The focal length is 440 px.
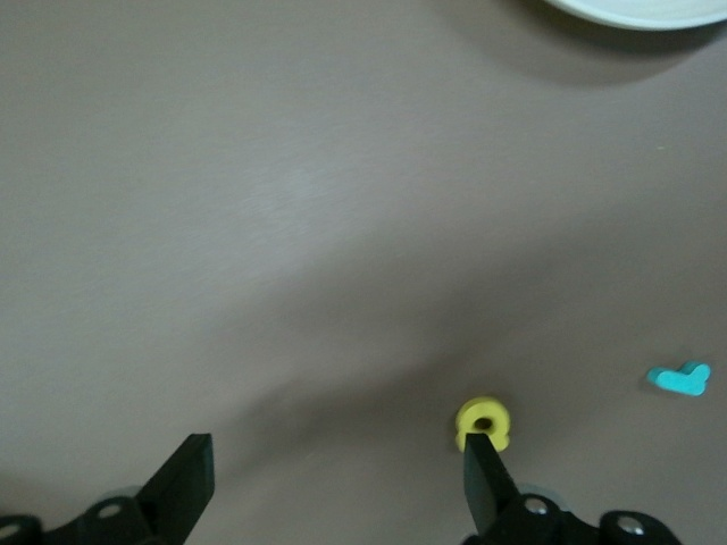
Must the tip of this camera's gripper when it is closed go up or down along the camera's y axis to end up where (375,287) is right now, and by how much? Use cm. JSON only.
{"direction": "up", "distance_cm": 5.7}

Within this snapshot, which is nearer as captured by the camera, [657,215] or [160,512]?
[160,512]

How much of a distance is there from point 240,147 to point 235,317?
8.1 centimetres

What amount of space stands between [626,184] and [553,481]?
156 millimetres

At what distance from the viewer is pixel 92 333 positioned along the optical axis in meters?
0.21

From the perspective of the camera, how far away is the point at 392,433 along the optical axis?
221mm

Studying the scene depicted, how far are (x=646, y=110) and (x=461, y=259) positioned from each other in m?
0.12

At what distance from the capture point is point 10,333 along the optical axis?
211 millimetres

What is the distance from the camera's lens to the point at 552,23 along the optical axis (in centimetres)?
20.8

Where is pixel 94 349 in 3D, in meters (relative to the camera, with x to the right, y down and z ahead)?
(-0.132, 0.035, 0.212)

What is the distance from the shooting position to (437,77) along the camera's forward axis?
20.8 centimetres

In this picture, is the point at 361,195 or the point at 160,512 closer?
the point at 160,512

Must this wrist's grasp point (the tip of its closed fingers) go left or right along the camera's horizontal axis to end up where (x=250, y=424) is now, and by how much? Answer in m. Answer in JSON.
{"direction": "left", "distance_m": 0.048}

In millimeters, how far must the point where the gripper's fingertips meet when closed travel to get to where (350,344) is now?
60

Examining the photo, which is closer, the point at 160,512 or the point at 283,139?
the point at 160,512

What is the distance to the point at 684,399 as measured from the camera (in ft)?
0.74

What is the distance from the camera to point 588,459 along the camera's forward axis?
0.23m

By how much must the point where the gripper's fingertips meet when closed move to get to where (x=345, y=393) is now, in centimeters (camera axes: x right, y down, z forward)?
(0.0, -0.5, 5.4)

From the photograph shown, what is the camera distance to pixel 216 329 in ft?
0.70

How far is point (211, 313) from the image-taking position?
21.3cm

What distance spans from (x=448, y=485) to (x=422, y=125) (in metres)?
0.18

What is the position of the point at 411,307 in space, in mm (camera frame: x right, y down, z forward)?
(22, 14, 216)

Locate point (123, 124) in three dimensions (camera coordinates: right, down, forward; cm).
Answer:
(-11.4, -7.2, 20.5)

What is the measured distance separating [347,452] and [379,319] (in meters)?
0.07

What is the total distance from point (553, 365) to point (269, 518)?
164 millimetres
